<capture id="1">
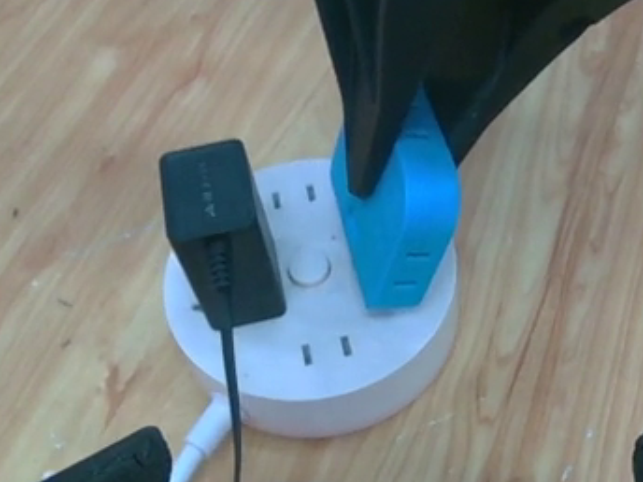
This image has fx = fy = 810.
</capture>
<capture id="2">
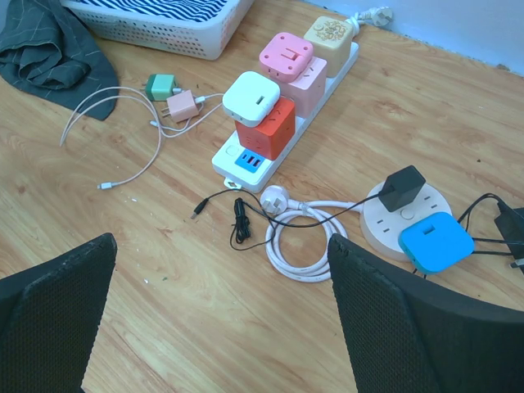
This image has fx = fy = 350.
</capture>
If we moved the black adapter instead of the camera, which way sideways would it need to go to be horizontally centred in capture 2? left
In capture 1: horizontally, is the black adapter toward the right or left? left
